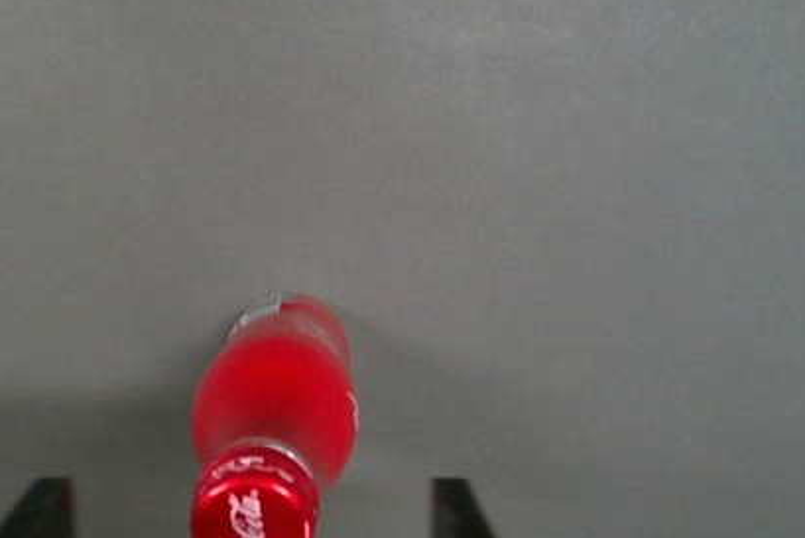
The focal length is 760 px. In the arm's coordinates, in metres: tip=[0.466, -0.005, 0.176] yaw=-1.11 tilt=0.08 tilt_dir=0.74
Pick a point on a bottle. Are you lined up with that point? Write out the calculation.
Bottle: pixel (274, 399)
Spot straight below the gripper: (250, 472)
Gap right in the image ≈ 0.003 m
Gap up in the image ≈ 0.004 m
Image right, in the arm's axes = (cos(yaw), sin(yaw)) = (cos(-1.11), sin(-1.11)) = (0.445, -0.896)
Image up, in the arm's axes = (-sin(yaw), cos(yaw)) = (0.896, 0.445)
Move = gap right · image right + gap up · image up = 0.003 · (0.445, -0.896) + 0.004 · (0.896, 0.445) = (0.005, -0.001) m
Target = tip + move = (0.466, -0.005) + (0.005, -0.001) = (0.471, -0.006) m
Distance to move = √(0.005² + (-0.001)²) = 0.005 m
Lined up (within 0.02 m)? 0.005 < 0.02, so yes
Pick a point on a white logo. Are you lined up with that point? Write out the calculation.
White logo: pixel (245, 509)
Spot straight below the gripper: (250, 472)
Gap right in the image ≈ -0.001 m
Gap up in the image ≈ -0.008 m
Image right, in the arm's axes = (cos(yaw), sin(yaw)) = (cos(-1.11), sin(-1.11)) = (0.445, -0.896)
Image up, in the arm's axes = (-sin(yaw), cos(yaw)) = (0.896, 0.445)
Move = gap right · image right + gap up · image up = -0.001 · (0.445, -0.896) + (-0.008) · (0.896, 0.445) = (-0.008, -0.003) m
Target = tip + move = (0.466, -0.005) + (-0.008, -0.003) = (0.458, -0.008) m
Distance to move = √((-0.008)² + (-0.003)²) = 0.009 m
Lined up (within 0.02 m)? 0.009 < 0.02, so yes
